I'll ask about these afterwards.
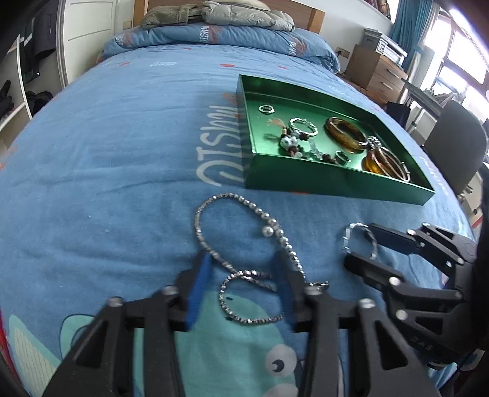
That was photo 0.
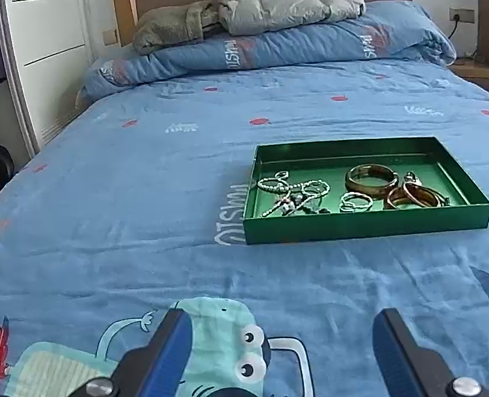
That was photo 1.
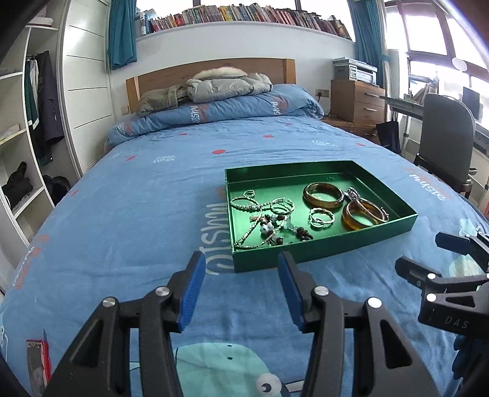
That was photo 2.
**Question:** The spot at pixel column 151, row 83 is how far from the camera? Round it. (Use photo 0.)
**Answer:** The spot at pixel column 151, row 83 is at a depth of 27 centimetres.

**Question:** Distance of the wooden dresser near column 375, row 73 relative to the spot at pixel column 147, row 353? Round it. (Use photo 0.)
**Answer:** The straight-line distance between the spot at pixel column 147, row 353 and the wooden dresser near column 375, row 73 is 196 centimetres.

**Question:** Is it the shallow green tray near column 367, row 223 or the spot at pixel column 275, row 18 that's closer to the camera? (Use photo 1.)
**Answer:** Of the two, the shallow green tray near column 367, row 223 and the spot at pixel column 275, row 18, the one nearest the camera is the shallow green tray near column 367, row 223.

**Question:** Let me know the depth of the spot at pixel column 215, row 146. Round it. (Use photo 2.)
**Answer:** The camera sees the spot at pixel column 215, row 146 at a depth of 62 centimetres.

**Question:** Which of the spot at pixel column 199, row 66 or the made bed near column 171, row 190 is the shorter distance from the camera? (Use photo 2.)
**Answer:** Comparing the spot at pixel column 199, row 66 and the made bed near column 171, row 190, the smaller distance from the camera belongs to the made bed near column 171, row 190.

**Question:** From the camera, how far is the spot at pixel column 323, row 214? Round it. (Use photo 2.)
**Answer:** Along the camera's viewing axis, the spot at pixel column 323, row 214 is 28 centimetres out.

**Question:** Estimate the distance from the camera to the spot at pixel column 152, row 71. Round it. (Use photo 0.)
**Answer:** The distance between the lens and the spot at pixel column 152, row 71 is 33 centimetres.

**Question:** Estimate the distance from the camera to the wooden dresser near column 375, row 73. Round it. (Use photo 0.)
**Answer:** The distance from the camera to the wooden dresser near column 375, row 73 is 101 centimetres.

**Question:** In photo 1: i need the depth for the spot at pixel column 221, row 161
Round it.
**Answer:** The distance from the camera to the spot at pixel column 221, row 161 is 64 centimetres.

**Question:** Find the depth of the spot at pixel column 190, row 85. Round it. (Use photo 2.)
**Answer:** Relative to the camera, the spot at pixel column 190, row 85 sits at a depth of 104 centimetres.

